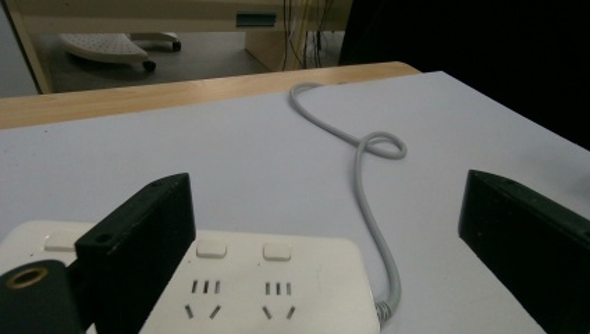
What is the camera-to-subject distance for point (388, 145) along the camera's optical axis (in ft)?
1.242

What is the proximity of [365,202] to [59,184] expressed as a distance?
26.0 centimetres

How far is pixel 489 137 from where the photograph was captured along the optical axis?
17.83 inches

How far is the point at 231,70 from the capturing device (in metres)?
1.807

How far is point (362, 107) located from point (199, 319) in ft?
1.192

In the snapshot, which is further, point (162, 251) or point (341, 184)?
point (341, 184)

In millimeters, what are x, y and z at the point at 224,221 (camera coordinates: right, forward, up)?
(-57, 246, -44)

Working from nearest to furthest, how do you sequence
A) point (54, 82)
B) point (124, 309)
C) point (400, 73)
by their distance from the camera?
point (124, 309), point (400, 73), point (54, 82)

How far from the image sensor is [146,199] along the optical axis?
0.079 m

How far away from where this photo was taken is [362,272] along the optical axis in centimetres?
20.1

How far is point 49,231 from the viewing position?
0.587 feet

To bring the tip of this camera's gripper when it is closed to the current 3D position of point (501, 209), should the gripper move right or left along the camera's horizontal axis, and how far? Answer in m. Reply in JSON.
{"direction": "right", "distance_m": 0.045}

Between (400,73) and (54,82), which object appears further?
(54,82)

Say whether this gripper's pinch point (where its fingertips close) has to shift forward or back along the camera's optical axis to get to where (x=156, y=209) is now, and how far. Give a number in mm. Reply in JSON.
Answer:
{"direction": "back", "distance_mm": 37}

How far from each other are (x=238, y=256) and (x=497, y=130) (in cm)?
47.3

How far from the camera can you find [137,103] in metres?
0.372

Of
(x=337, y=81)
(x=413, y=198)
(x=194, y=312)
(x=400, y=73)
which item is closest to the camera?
(x=194, y=312)

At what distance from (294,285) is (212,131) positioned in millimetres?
207

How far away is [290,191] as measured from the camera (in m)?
0.286

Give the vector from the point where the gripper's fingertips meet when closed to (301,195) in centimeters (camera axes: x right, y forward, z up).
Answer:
(-0.4, 17.1, -1.9)

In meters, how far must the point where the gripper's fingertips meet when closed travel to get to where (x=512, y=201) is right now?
0.059

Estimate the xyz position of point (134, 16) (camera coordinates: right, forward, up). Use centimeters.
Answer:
(-64.0, 118.9, 60.1)

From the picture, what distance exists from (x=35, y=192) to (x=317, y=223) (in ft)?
0.737

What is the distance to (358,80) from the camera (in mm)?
563

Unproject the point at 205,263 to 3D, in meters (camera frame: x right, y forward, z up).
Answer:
(-0.055, 0.183, -0.059)

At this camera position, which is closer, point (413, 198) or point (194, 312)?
point (194, 312)

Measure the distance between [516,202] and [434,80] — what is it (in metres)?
0.596
